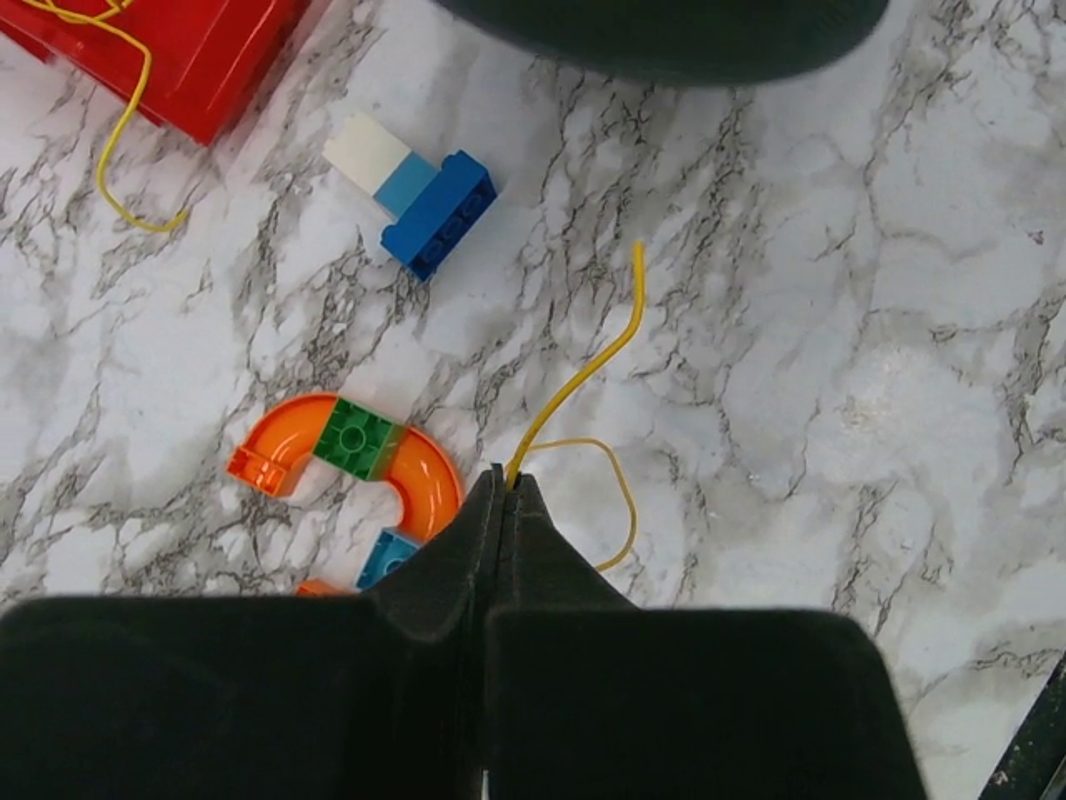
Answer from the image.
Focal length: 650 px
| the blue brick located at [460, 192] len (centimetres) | 6.3 |
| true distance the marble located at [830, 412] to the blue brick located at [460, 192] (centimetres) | 21.9 |
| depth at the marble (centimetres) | 33.2 |
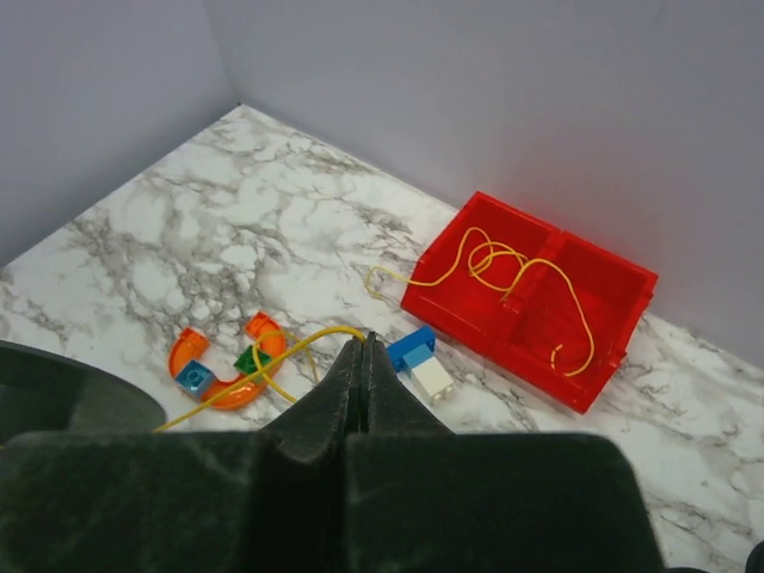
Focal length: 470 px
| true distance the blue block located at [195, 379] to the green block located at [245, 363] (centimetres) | 6.1 |
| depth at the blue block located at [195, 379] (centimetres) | 53.2 |
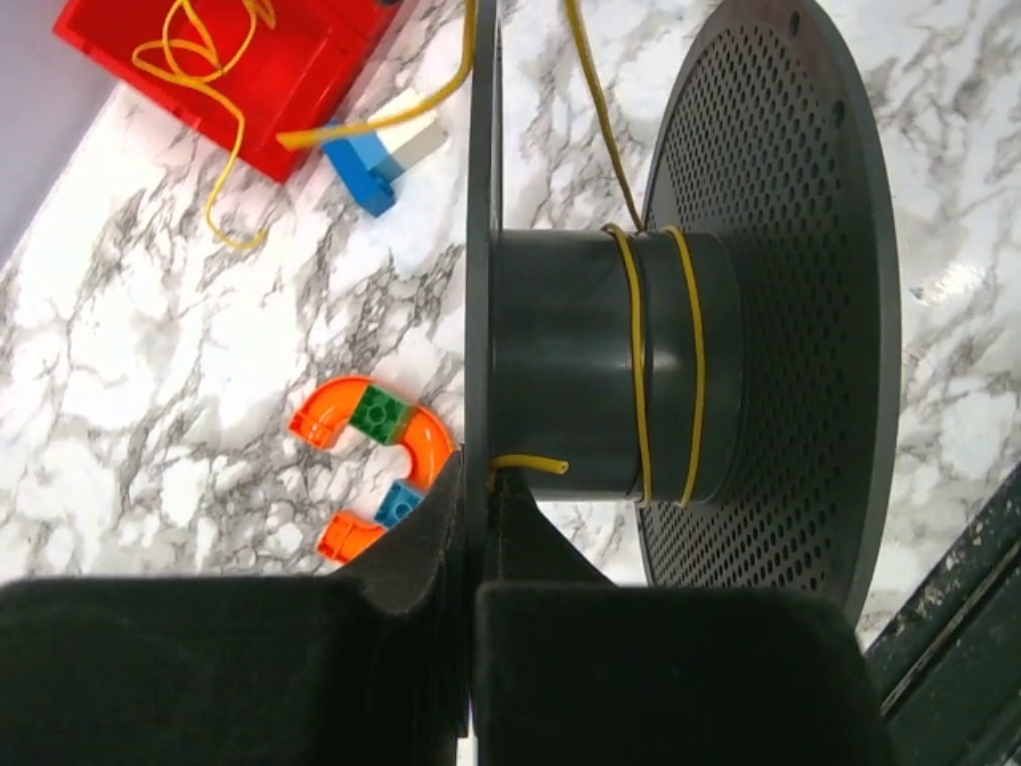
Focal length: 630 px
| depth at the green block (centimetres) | 42.7 |
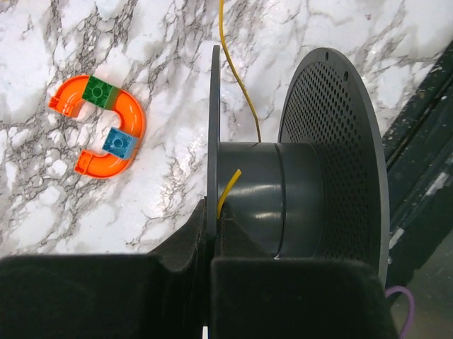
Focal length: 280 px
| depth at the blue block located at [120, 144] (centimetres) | 35.8 |
